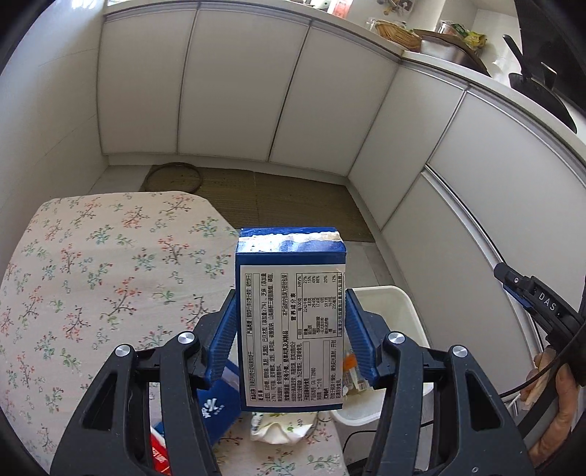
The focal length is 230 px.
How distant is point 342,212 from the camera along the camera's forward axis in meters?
1.010

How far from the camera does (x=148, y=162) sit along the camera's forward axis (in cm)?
84.4

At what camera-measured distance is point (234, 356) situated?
0.839 feet

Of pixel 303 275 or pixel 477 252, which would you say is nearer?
pixel 303 275

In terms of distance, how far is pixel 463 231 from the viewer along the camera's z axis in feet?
1.599

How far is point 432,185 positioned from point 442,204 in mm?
75

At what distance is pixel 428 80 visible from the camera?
21.32 inches

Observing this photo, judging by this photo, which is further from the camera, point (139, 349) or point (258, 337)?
point (139, 349)

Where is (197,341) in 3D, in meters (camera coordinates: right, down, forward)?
(-0.035, 0.037, 0.071)

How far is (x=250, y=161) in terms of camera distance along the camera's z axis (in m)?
0.969

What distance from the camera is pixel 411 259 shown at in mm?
676

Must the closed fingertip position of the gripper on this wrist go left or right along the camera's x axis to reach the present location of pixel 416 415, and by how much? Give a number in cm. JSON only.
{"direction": "right", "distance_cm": 3.3}

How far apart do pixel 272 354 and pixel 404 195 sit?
766mm

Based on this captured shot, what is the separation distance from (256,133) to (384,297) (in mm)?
776

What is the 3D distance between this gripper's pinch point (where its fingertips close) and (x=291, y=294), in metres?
0.024

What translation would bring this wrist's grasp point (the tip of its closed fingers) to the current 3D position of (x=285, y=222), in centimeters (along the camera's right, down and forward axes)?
(-3.0, -10.2, 73.0)

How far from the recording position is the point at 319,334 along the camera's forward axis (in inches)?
4.13

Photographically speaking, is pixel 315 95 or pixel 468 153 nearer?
pixel 468 153

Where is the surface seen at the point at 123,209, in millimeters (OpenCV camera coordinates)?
(-323, -58, 339)

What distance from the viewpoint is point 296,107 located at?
79.1cm

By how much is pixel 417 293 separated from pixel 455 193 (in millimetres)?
334

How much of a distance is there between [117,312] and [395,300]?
489mm

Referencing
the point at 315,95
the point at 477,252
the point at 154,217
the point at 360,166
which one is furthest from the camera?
the point at 360,166

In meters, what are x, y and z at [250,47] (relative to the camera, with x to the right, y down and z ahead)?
(-0.149, -0.677, 0.571)

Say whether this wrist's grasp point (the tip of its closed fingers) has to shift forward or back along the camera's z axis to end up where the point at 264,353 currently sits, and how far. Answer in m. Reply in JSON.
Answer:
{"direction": "back", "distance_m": 0.029}

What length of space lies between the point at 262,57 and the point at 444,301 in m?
0.999

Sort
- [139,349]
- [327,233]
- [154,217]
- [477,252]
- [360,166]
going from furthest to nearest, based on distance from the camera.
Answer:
[360,166] → [477,252] → [154,217] → [139,349] → [327,233]
